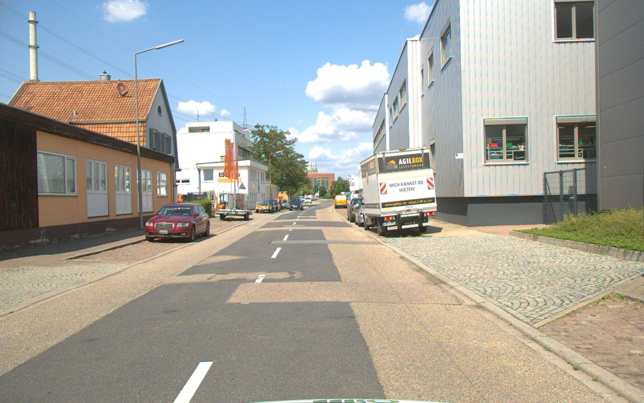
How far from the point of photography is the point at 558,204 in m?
21.3

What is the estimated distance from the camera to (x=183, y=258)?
49.6ft

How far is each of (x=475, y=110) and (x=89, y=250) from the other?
1579cm

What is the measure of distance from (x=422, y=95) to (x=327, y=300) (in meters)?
27.4

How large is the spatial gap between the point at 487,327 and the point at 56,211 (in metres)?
16.2

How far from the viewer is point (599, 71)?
1749 centimetres

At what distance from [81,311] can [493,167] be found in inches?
731

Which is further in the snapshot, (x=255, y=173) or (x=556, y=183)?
(x=255, y=173)

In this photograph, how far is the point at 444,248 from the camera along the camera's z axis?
51.0 ft

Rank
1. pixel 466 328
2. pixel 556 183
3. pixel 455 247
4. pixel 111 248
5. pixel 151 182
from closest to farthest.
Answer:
pixel 466 328, pixel 455 247, pixel 111 248, pixel 556 183, pixel 151 182

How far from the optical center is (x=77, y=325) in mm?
7006

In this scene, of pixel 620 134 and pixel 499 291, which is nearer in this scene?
pixel 499 291

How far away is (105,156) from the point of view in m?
23.0

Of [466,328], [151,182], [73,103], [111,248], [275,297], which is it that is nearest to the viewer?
[466,328]

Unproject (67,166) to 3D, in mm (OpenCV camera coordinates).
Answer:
(-9274, -1091, 19342)

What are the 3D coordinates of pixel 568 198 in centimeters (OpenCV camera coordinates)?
(907, 0, 2036)

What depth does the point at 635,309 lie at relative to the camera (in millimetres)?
7164

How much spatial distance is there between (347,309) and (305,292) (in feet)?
4.94

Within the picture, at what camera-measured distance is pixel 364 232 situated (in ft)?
83.3

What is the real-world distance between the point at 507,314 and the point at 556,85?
1817cm

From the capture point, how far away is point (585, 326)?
6514mm

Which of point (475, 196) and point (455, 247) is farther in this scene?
point (475, 196)

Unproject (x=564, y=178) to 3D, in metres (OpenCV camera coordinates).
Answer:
(9.06, -0.73, 20.72)
